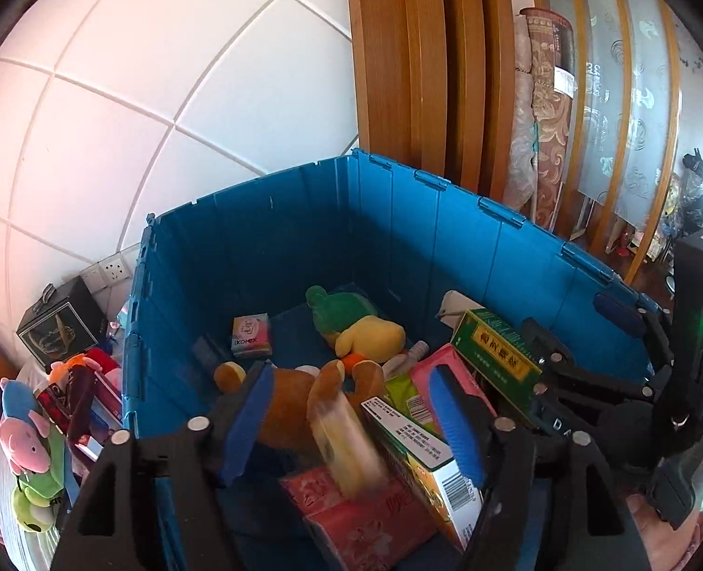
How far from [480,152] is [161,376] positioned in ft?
2.73

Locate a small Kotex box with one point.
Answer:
(252, 337)

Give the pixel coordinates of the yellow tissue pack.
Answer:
(345,448)

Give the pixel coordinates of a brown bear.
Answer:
(294, 397)

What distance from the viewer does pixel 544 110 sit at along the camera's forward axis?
65.1 cm

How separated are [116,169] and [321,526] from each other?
74.1cm

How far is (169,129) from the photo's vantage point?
1.548 ft

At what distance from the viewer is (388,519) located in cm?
19.6

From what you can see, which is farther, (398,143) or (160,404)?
(398,143)

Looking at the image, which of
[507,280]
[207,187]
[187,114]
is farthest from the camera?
[207,187]

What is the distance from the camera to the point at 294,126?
59.8 cm

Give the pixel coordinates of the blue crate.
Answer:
[443, 239]

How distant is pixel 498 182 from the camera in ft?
2.48

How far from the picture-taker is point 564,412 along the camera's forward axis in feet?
0.30

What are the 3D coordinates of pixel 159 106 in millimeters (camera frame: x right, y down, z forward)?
(-419, -398, 429)

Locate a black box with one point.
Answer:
(62, 323)

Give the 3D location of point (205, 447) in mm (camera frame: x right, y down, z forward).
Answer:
(-43, 48, 67)

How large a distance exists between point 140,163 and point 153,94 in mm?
166

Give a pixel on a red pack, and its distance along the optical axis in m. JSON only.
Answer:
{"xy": [364, 522], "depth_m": 0.187}

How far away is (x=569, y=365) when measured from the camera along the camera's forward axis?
3.94 inches

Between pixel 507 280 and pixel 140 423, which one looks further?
pixel 507 280

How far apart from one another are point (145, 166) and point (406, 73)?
0.63 m

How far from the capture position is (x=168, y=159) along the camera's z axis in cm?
51.0
